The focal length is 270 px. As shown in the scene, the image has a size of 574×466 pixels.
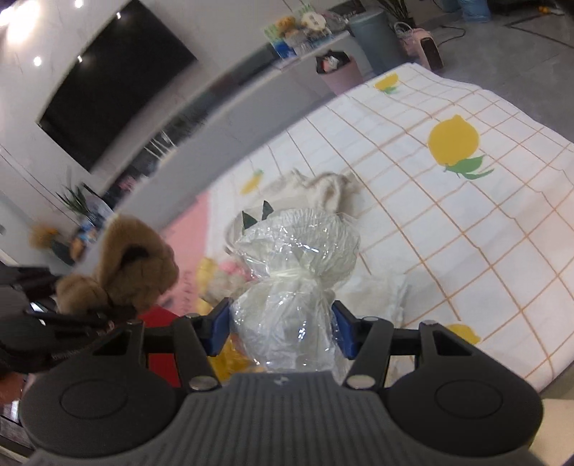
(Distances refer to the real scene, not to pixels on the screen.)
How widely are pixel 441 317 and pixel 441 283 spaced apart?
0.03 metres

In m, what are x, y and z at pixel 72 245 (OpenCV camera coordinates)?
(-2.035, 0.026, 1.988)

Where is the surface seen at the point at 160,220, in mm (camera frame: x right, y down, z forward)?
(-945, -168, 1895)

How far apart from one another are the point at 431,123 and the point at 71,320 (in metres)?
0.44

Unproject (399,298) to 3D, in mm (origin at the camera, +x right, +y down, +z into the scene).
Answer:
(95, 46, 206)

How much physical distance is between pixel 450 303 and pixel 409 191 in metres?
0.13

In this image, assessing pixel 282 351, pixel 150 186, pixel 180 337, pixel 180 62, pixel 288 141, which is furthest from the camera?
pixel 150 186

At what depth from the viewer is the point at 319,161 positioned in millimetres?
391

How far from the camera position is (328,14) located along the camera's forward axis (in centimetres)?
126.8

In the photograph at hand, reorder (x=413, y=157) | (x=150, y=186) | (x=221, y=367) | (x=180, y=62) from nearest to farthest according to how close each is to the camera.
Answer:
(x=221, y=367), (x=413, y=157), (x=180, y=62), (x=150, y=186)

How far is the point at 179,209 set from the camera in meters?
1.82

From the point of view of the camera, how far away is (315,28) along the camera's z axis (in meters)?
1.28

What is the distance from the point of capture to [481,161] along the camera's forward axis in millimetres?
229

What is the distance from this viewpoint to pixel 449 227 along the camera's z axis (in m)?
0.22

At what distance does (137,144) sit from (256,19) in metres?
1.22

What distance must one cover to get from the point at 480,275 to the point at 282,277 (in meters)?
0.18

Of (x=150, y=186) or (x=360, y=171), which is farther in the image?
(x=150, y=186)

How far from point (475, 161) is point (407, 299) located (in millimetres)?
178

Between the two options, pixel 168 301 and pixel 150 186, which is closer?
pixel 168 301

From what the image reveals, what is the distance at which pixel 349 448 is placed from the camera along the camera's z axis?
4.0cm

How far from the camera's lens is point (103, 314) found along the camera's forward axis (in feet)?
0.56

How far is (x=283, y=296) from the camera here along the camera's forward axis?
0.11 metres

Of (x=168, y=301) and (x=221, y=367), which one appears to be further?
(x=168, y=301)
